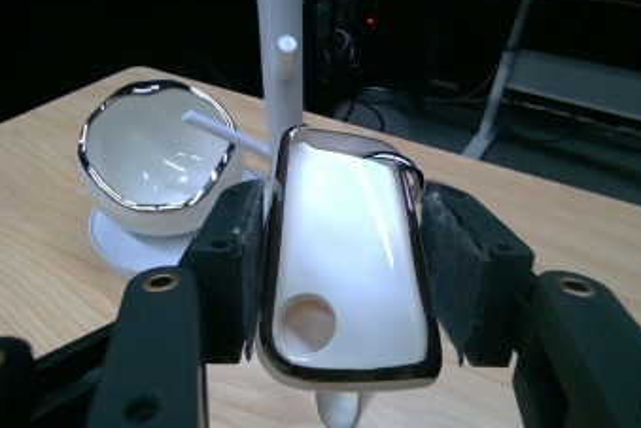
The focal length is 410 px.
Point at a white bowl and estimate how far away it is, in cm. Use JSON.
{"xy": [161, 167], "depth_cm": 39.3}
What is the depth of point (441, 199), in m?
0.09
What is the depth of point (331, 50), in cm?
184.0
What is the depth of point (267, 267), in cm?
8.5
